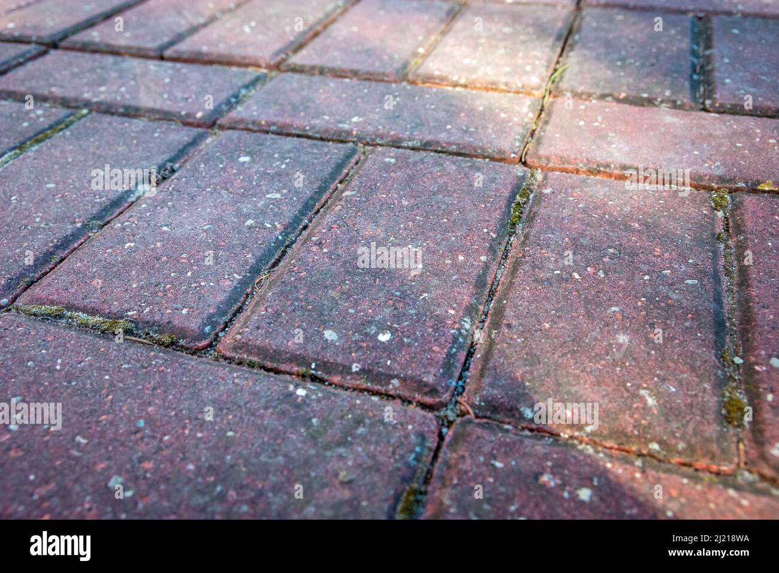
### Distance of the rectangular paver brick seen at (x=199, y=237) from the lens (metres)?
0.424 m

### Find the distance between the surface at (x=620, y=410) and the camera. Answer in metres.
0.338 m

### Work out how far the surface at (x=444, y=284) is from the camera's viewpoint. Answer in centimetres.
39.1 cm

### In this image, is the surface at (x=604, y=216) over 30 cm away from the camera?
yes

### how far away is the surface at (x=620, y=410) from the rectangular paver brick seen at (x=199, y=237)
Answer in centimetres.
23.0 cm

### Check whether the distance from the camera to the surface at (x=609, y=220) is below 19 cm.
no

